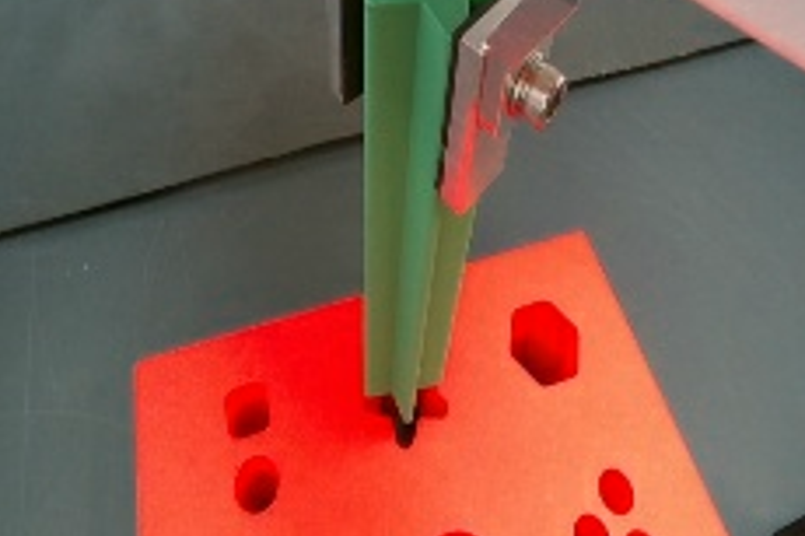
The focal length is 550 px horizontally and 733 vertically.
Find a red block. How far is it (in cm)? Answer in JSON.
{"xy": [558, 478], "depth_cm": 23.1}
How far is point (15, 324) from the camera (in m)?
0.305
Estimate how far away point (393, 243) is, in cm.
17.0
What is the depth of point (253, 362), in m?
0.249
